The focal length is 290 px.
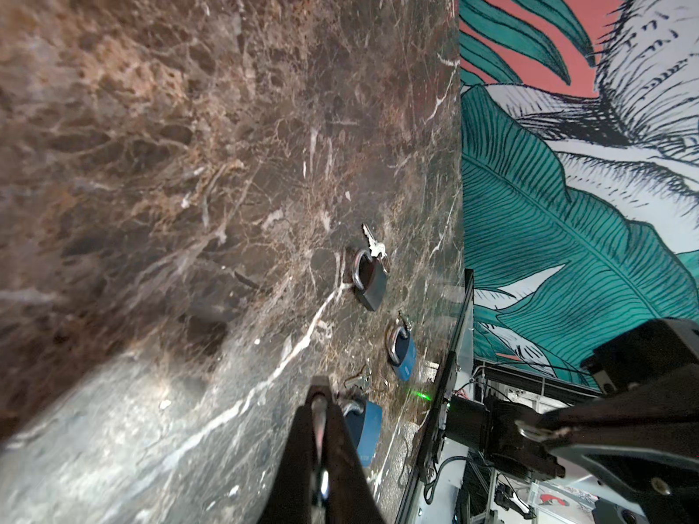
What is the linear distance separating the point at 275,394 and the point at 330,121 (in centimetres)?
15.1

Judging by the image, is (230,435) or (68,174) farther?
(230,435)

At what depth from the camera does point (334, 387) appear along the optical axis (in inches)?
8.45

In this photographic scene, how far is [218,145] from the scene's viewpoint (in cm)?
11.2

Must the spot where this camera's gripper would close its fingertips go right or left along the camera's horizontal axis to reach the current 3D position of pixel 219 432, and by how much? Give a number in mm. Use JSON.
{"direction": "left", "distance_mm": 47}

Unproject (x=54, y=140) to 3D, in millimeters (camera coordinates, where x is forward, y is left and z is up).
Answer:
(69, 79, 30)

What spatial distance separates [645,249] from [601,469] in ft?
1.75

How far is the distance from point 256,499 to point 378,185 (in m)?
0.21

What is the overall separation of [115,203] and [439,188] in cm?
37.9

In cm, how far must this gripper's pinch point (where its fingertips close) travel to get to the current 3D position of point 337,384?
12.7

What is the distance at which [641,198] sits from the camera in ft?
1.66

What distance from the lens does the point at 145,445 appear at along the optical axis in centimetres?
10.0

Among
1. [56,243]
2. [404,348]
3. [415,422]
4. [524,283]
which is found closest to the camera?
[56,243]

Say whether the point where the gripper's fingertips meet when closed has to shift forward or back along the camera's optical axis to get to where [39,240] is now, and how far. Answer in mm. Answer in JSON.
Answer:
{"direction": "back", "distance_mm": 26}

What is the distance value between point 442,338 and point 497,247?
254mm

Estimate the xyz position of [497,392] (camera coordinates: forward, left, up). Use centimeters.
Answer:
(84.2, -38.4, -32.1)

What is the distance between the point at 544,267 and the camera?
629 millimetres

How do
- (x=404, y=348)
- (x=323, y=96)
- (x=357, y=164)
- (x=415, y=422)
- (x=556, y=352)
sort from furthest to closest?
1. (x=556, y=352)
2. (x=415, y=422)
3. (x=404, y=348)
4. (x=357, y=164)
5. (x=323, y=96)

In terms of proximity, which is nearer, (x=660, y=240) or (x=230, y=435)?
(x=230, y=435)

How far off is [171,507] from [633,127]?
0.64 meters

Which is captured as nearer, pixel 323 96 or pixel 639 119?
pixel 323 96

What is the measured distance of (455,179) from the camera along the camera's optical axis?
477mm

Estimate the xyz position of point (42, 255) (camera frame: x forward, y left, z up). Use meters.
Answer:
(0.070, 0.082, 0.002)

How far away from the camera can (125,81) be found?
0.08 metres

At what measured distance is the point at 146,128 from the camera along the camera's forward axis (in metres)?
0.09

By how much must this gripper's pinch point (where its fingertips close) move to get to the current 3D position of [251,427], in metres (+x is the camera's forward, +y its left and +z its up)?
(0.050, 0.038, -0.029)

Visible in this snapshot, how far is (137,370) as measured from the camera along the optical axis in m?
0.09
